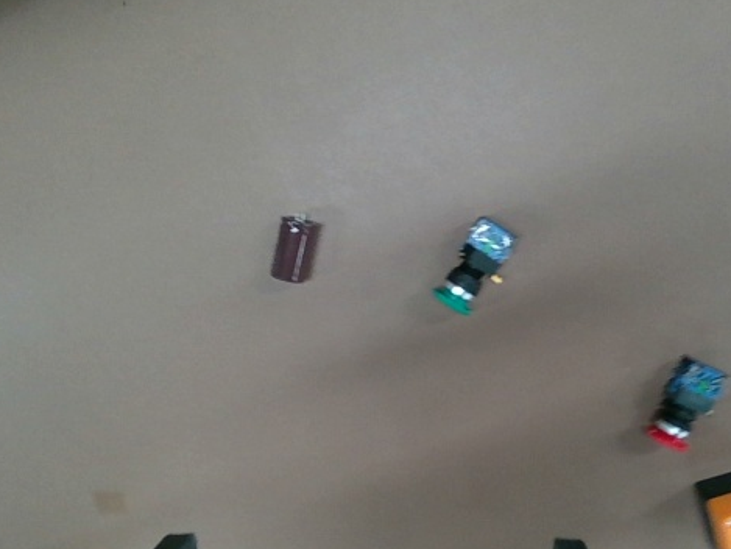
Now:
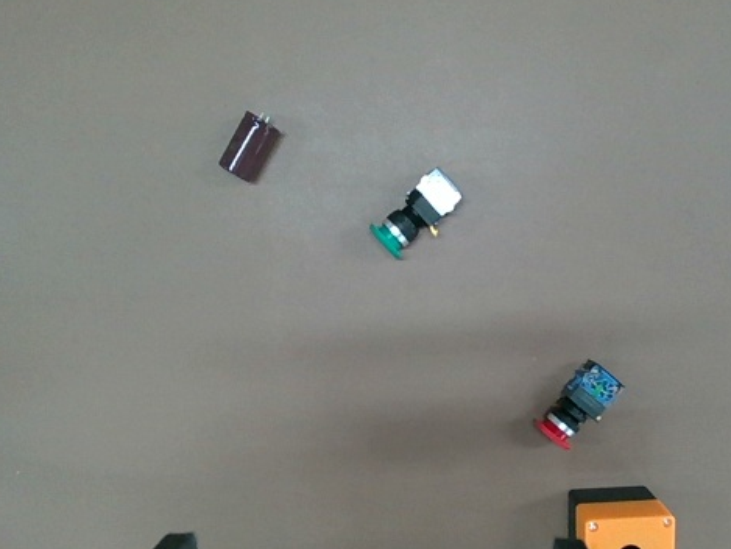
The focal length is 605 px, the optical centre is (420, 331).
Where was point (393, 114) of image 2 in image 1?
[423, 174]
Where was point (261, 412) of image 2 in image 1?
[376, 488]
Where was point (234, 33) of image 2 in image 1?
[246, 143]
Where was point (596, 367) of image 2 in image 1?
[695, 364]
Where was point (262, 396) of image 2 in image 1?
[374, 473]
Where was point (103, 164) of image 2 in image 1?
[163, 303]
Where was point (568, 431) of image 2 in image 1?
[680, 433]
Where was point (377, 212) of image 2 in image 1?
[434, 275]
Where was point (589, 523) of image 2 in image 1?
[728, 519]
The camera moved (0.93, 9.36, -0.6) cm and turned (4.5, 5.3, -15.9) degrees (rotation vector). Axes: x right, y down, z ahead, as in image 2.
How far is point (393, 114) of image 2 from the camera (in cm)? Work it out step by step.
Match in image 1: (423, 174)
Lens distortion: small
Without the rotation = (423, 174) rotated by (-4.5, -5.3, 15.9) degrees = (404, 222)
Shift in y = 222 − 114 = 108 px
Pixels from centre = 222 − 331 = -109 px
Depth = (focal length × move down − pixels from centre × move ahead) ÷ shift = (605 × 9.36 − (-109) × (-0.6)) ÷ 108 = (5662.8 − 65.4) ÷ 108 = 5597.4 ÷ 108 = 51.8 cm
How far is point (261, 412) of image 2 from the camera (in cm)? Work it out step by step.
Match in image 1: (376, 488)
Lens distortion: small
Without the rotation = (376, 488) rotated by (-4.5, -5.3, 15.9) degrees = (268, 515)
Shift in y = 515 − 412 = 103 px
Pixels from centre = 515 − 331 = 184 px
Depth = (focal length × move down − pixels from centre × move ahead) ÷ shift = (605 × 9.36 − 184 × (-0.6)) ÷ 103 = (5662.8 − (-110.4)) ÷ 103 = 5773.2 ÷ 103 = 56.1 cm
